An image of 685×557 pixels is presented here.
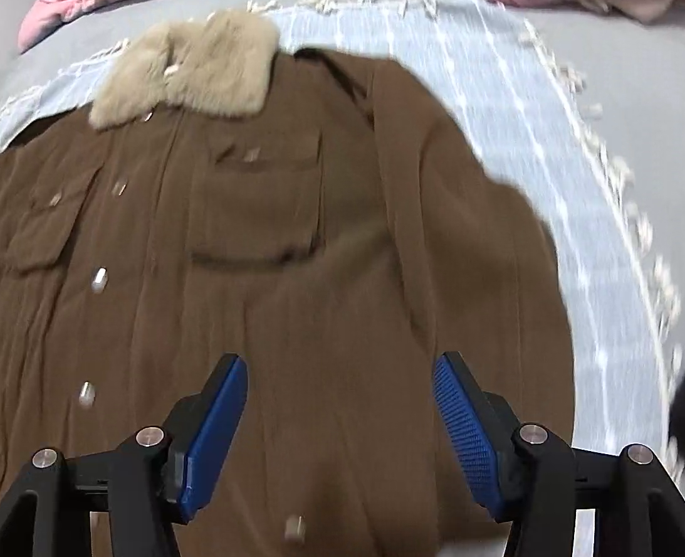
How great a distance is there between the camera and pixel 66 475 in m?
0.062

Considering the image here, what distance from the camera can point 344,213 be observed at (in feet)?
0.976

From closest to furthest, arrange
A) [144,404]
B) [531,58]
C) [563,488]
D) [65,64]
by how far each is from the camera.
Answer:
[563,488], [144,404], [531,58], [65,64]

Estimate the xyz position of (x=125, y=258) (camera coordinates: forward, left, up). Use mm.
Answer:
(315, 200, 16)

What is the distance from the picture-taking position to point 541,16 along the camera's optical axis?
0.450 metres

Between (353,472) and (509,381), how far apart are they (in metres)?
0.123

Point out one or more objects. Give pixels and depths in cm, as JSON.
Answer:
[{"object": "coat", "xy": [277, 258], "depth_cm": 29.5}]

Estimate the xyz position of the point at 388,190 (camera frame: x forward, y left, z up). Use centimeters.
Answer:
(29.3, -3.6, 6.8)

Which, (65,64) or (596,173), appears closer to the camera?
(596,173)

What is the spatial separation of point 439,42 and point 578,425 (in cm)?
47.6

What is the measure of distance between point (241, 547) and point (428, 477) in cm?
14.3

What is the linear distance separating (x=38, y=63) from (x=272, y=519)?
983 mm

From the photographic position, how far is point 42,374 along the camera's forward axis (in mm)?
278

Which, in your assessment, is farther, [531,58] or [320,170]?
[531,58]

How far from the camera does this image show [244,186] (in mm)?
325

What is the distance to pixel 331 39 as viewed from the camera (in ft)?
1.472

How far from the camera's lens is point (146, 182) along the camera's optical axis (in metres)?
0.346

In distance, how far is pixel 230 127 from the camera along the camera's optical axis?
1.178 ft
